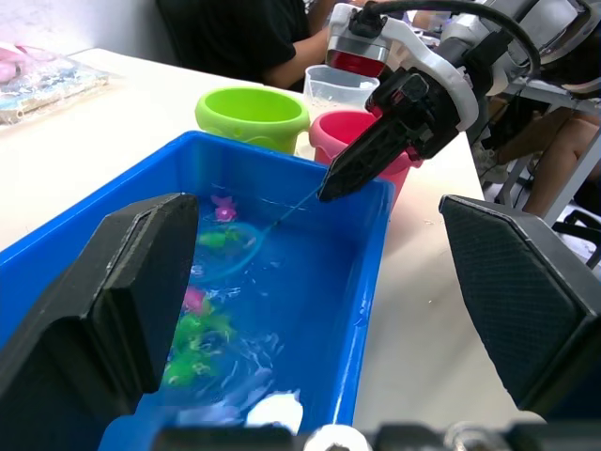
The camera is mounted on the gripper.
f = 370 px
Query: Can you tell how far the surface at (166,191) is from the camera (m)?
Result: Estimated at 0.303 metres.
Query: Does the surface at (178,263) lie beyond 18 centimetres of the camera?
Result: Nope.
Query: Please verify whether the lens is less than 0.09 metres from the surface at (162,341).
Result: Yep.
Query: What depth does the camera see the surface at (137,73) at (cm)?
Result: I'd estimate 68.4 centimetres.
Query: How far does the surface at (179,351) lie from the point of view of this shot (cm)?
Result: The surface at (179,351) sits about 20.6 centimetres away.
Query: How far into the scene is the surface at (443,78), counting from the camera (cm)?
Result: The camera is 20.9 centimetres from the surface at (443,78).
